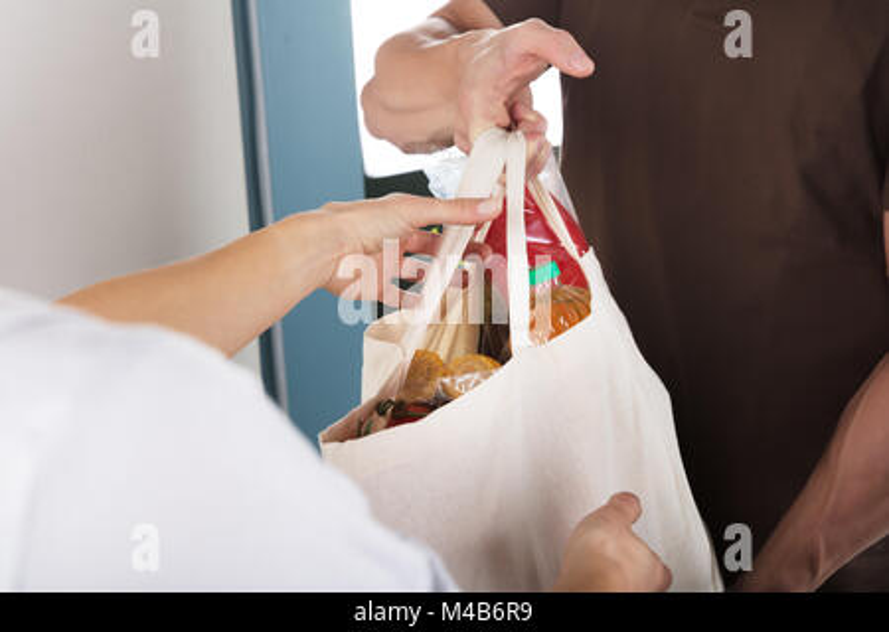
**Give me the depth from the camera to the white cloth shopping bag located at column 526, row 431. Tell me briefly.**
Estimated at 1151 millimetres.

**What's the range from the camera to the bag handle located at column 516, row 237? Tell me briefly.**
Somewhere near 1168 millimetres.

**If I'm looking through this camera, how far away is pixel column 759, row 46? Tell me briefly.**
Maybe 1281 millimetres.

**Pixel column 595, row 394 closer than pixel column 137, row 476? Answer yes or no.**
No.

